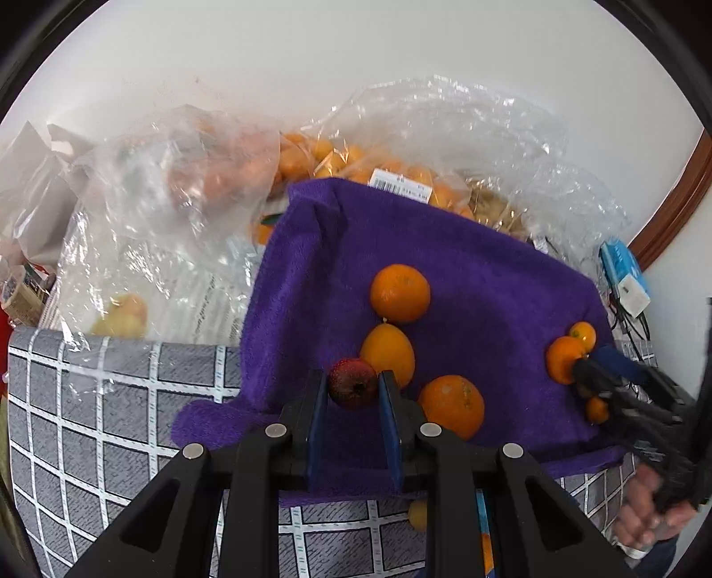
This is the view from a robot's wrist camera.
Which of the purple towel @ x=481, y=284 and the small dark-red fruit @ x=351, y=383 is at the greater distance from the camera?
The purple towel
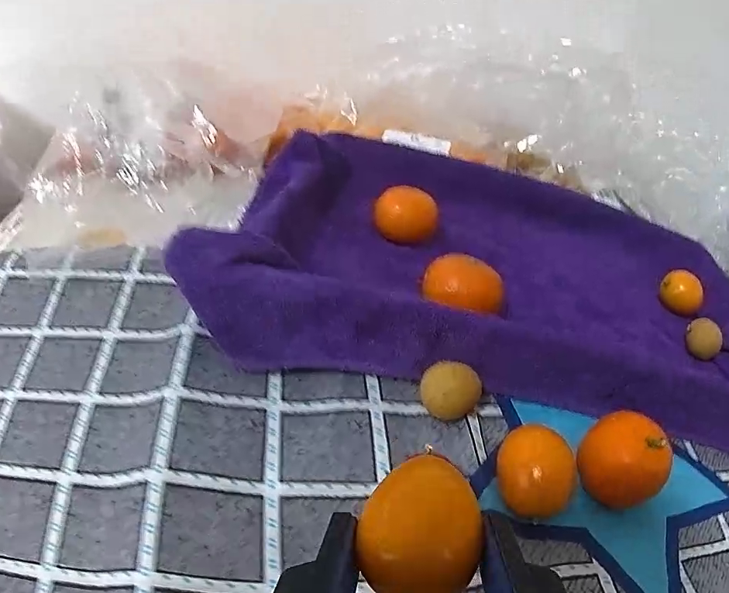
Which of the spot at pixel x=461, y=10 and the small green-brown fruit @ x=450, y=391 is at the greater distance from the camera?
The spot at pixel x=461, y=10
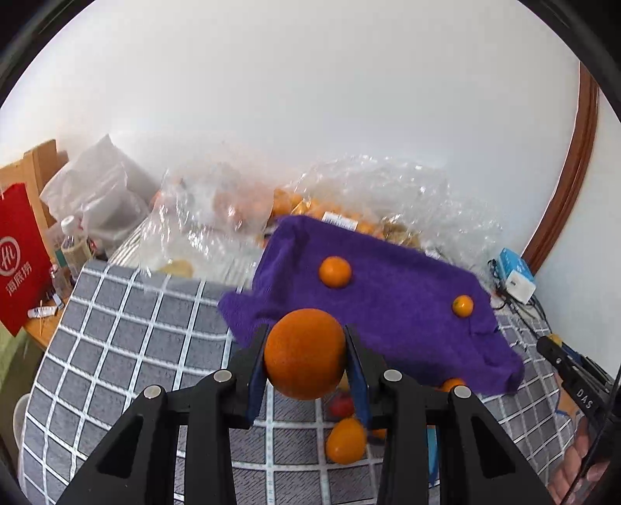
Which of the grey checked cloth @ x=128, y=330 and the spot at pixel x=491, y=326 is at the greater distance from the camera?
The spot at pixel x=491, y=326
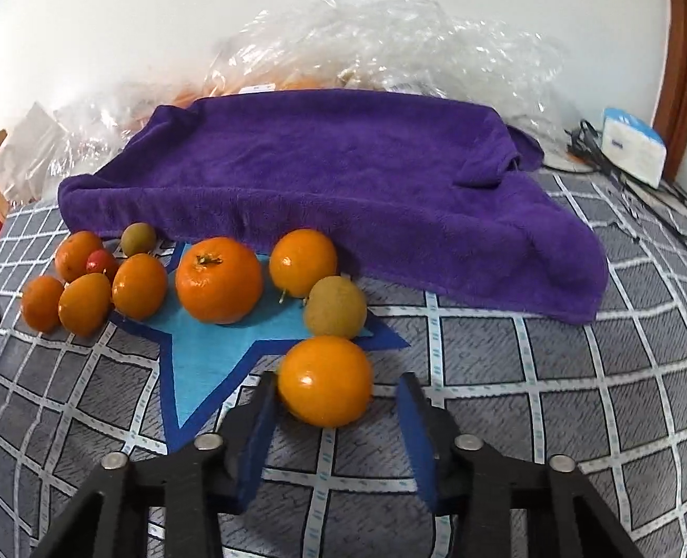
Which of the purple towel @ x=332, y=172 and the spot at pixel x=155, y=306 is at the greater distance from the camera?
The purple towel @ x=332, y=172
